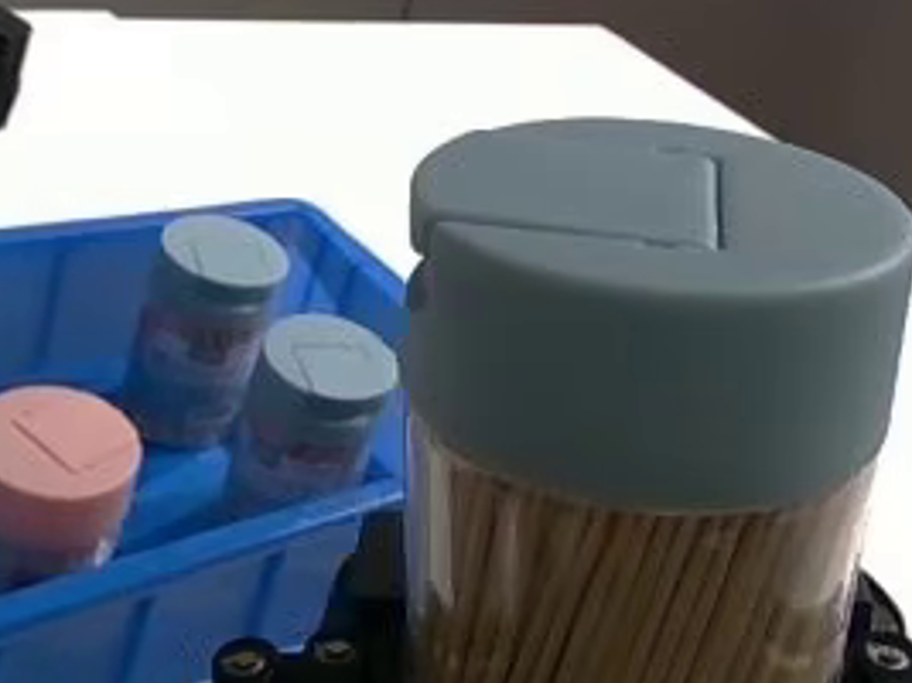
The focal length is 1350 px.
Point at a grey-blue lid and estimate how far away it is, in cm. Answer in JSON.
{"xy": [660, 309], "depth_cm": 12.3}
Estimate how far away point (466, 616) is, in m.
0.141
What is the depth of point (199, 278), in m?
0.492
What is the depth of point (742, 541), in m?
0.133
